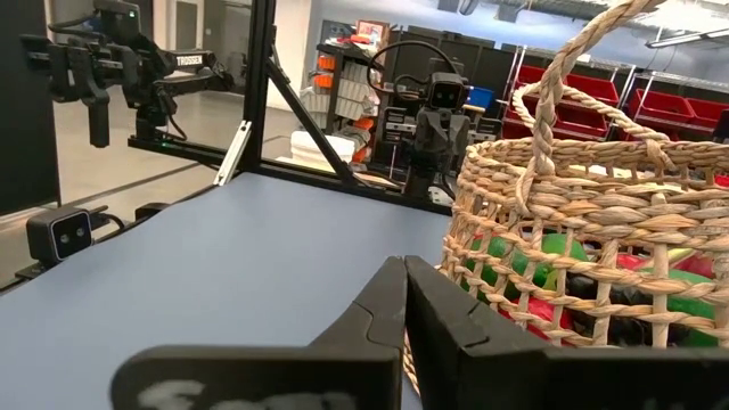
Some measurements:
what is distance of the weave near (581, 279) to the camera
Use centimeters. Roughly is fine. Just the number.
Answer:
23
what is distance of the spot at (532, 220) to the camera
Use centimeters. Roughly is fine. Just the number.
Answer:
24
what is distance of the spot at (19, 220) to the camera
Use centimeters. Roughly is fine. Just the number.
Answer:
201
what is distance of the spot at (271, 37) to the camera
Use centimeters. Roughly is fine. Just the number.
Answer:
70
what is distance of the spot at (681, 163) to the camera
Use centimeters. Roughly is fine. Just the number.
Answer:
36
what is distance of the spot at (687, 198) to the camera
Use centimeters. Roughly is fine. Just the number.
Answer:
19
